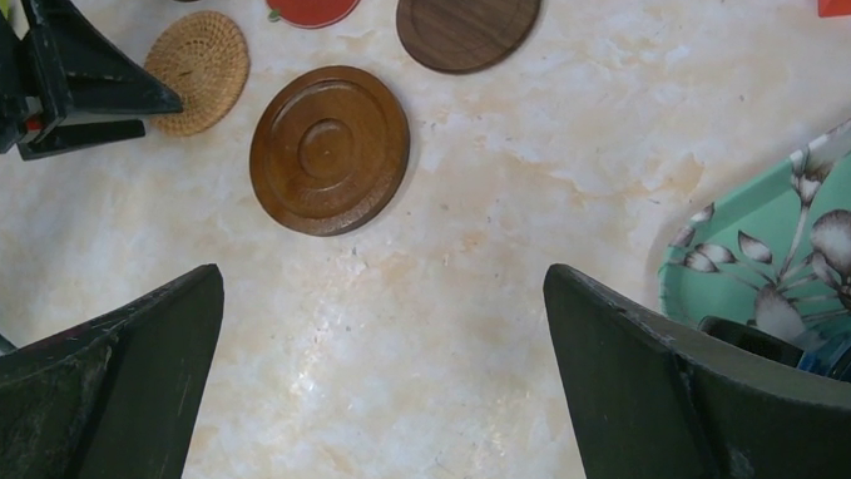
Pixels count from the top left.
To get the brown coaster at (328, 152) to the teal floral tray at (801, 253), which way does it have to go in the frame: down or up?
down
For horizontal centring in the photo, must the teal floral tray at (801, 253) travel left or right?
left
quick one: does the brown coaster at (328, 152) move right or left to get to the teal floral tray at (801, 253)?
right
